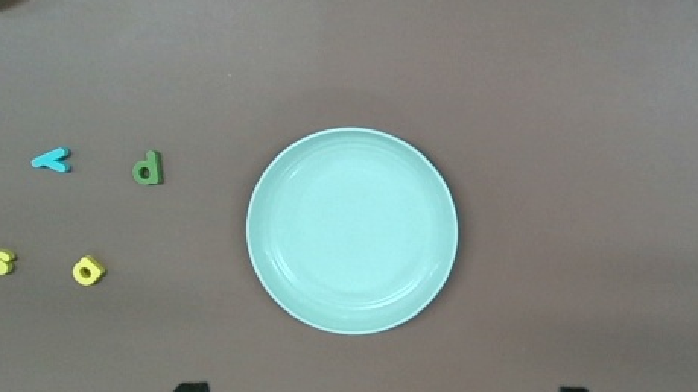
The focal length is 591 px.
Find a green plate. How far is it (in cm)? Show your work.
Position in the image: (352, 231)
Endpoints: (247, 231), (459, 231)
Span in pixels = 459 − 247 = 212 px
Actual span ≈ 20.1 cm
Depth = focal length × actual span ÷ span in pixels = 591 × 20.1 ÷ 212 = 56.0 cm
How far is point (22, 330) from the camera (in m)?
0.59
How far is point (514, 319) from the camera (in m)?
0.59
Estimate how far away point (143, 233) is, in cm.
58.1
